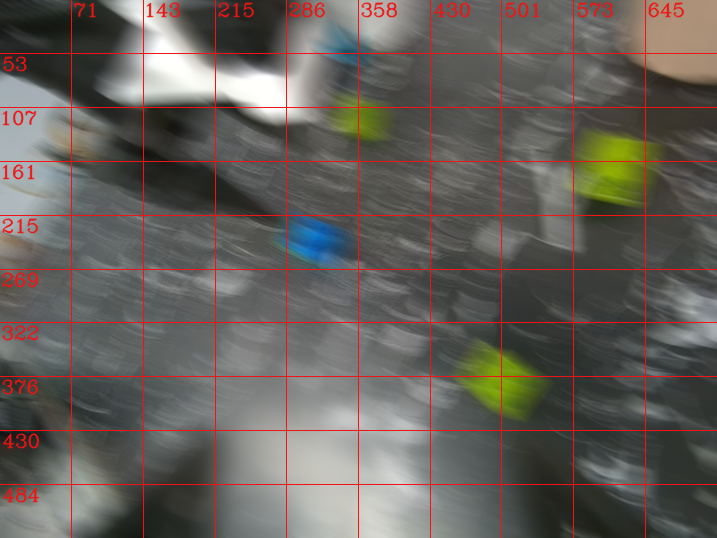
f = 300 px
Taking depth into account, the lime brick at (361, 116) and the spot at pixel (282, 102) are 227 millimetres apart.
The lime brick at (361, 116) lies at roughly 320 millimetres from the camera.
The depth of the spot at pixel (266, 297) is 319 millimetres.
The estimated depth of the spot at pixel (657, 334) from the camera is 188 millimetres.
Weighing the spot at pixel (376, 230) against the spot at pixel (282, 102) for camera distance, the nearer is the spot at pixel (282, 102).
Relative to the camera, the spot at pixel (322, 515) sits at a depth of 231 millimetres.
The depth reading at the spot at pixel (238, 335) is 317 millimetres.
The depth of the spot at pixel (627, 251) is 209 millimetres.
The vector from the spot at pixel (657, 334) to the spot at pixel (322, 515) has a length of 264 millimetres.
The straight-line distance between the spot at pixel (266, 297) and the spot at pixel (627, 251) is 311 millimetres.
